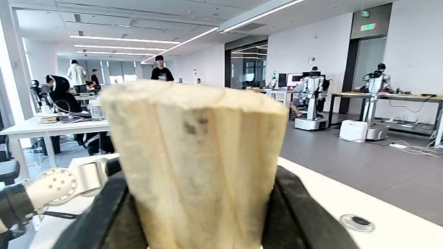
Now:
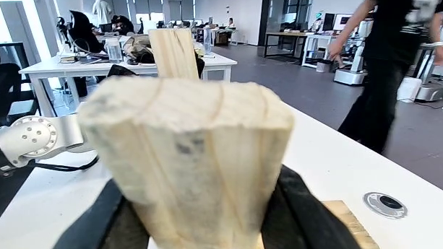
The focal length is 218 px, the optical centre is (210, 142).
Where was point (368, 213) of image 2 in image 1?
hidden
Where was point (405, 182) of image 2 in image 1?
[368, 204]
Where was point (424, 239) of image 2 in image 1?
[392, 245]
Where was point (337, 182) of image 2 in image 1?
hidden
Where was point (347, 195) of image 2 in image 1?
hidden
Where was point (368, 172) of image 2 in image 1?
[339, 199]
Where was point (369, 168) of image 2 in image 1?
[340, 196]
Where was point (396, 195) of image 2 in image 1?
[364, 214]
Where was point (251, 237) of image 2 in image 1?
on the gripper
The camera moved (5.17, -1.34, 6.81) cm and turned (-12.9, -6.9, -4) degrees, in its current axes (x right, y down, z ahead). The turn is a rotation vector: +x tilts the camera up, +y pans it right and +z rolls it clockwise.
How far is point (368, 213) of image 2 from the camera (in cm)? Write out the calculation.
Same point in image 1: hidden, so can't triangulate
Depth by eye ≈ 30.5 cm
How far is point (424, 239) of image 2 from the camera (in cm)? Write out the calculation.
Same point in image 1: (392, 245)
Lens distortion: small
With the camera's turn undone = (392, 245) rotated by (12.9, 6.9, 4) degrees = (416, 211)
Disparity in y = 211 − 239 = -28 px
Pixels from centre = 211 − 142 = 69 px
Depth = (focal length × move down − pixels from centre × move ahead) / disparity = (218 × (-1.34) − 69 × 6.81) / (-28) = (-292.12 − 469.89) / (-28) = -762.01 / (-28) = 27.2 cm
